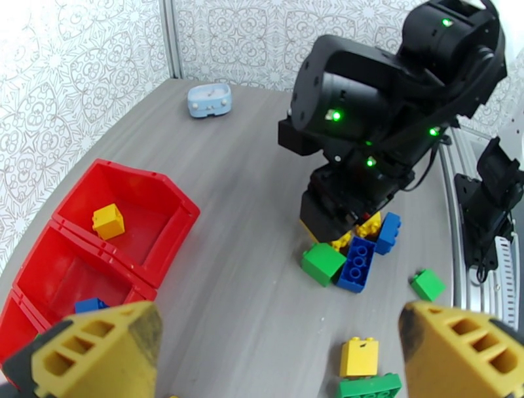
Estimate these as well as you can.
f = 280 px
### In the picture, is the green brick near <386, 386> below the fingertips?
Yes.

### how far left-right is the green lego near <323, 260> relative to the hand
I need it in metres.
Right 0.054 metres.

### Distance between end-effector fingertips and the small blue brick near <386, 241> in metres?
0.262 metres.

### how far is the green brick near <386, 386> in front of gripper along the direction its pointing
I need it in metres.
0.026 metres.

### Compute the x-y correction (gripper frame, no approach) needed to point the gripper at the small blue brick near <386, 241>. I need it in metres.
Right 0.138 metres and down 0.114 metres.

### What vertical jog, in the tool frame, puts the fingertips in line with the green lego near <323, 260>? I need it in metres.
Down 0.123 metres.

